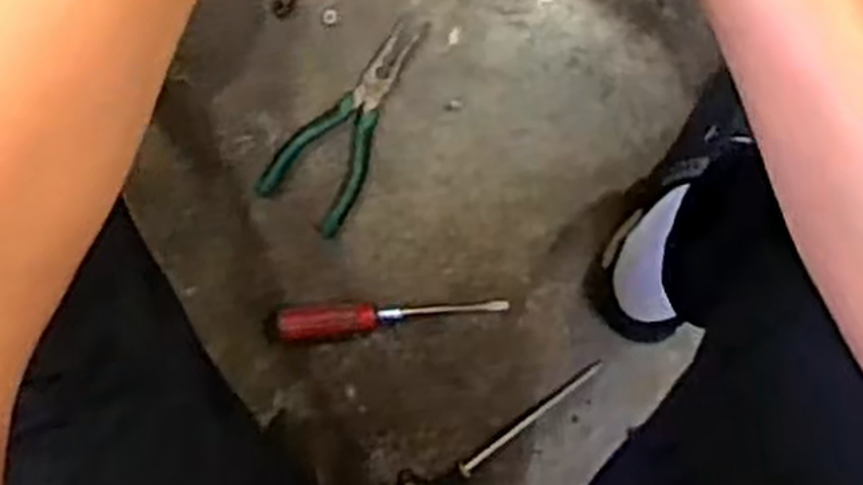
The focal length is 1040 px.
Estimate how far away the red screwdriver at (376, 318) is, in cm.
88.9
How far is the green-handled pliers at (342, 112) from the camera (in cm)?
87.6
